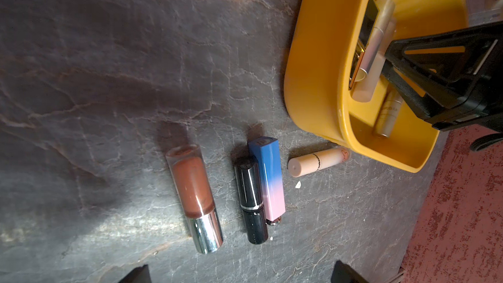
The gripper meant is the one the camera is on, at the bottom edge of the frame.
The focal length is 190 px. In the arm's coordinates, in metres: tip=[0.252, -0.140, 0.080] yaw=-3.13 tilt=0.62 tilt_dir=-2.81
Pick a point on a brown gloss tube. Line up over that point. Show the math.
Brown gloss tube: pixel (194, 194)
Spot straight below the gripper: (200, 225)
Offset right in the image ≈ -0.002 m
Offset up in the image ≈ 0.022 m
Image right, in the arm's axes = (cos(yaw), sin(yaw)) = (cos(-3.13), sin(-3.13)) = (-1.000, -0.012)
Image up, in the arm's axes = (-sin(yaw), cos(yaw)) = (0.012, -1.000)
Move = offset right · image right + offset up · image up = -0.002 · (-1.000, -0.012) + 0.022 · (0.012, -1.000) = (0.002, -0.022) m
Target = tip + move = (0.252, -0.140) + (0.002, -0.022) = (0.254, -0.162) m
Distance to move = √(0.002² + (-0.022)²) = 0.022 m
Lined up to begin with (within 0.02 m)? 0.022 ≥ 0.02, so no
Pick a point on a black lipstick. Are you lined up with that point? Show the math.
Black lipstick: pixel (251, 200)
Spot straight below the gripper: (200, 225)
Offset right in the image ≈ 0.046 m
Offset up in the image ≈ 0.004 m
Image right, in the arm's axes = (cos(yaw), sin(yaw)) = (cos(-3.13), sin(-3.13)) = (-1.000, -0.012)
Image up, in the arm's axes = (-sin(yaw), cos(yaw)) = (0.012, -1.000)
Move = offset right · image right + offset up · image up = 0.046 · (-1.000, -0.012) + 0.004 · (0.012, -1.000) = (-0.046, -0.005) m
Target = tip + move = (0.252, -0.140) + (-0.046, -0.005) = (0.206, -0.145) m
Distance to move = √((-0.046)² + (-0.005)²) = 0.046 m
Lined up (within 0.02 m)? 0.046 ≥ 0.02, so no
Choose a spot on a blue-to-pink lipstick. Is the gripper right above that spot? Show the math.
Blue-to-pink lipstick: pixel (267, 176)
Spot straight below the gripper: (200, 225)
Offset right in the image ≈ 0.061 m
Offset up in the image ≈ 0.021 m
Image right, in the arm's axes = (cos(yaw), sin(yaw)) = (cos(-3.13), sin(-3.13)) = (-1.000, -0.012)
Image up, in the arm's axes = (-sin(yaw), cos(yaw)) = (0.012, -1.000)
Move = offset right · image right + offset up · image up = 0.061 · (-1.000, -0.012) + 0.021 · (0.012, -1.000) = (-0.061, -0.022) m
Target = tip + move = (0.252, -0.140) + (-0.061, -0.022) = (0.191, -0.162) m
Distance to move = √((-0.061)² + (-0.022)²) = 0.065 m
Lined up (within 0.02 m)? 0.065 ≥ 0.02, so no
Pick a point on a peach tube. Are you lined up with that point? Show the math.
Peach tube: pixel (316, 160)
Spot straight below the gripper: (200, 225)
Offset right in the image ≈ 0.130 m
Offset up in the image ≈ 0.022 m
Image right, in the arm's axes = (cos(yaw), sin(yaw)) = (cos(-3.13), sin(-3.13)) = (-1.000, -0.012)
Image up, in the arm's axes = (-sin(yaw), cos(yaw)) = (0.012, -1.000)
Move = offset right · image right + offset up · image up = 0.130 · (-1.000, -0.012) + 0.022 · (0.012, -1.000) = (-0.130, -0.024) m
Target = tip + move = (0.252, -0.140) + (-0.130, -0.024) = (0.122, -0.164) m
Distance to move = √((-0.130)² + (-0.024)²) = 0.132 m
Lined up (within 0.02 m)? 0.132 ≥ 0.02, so no
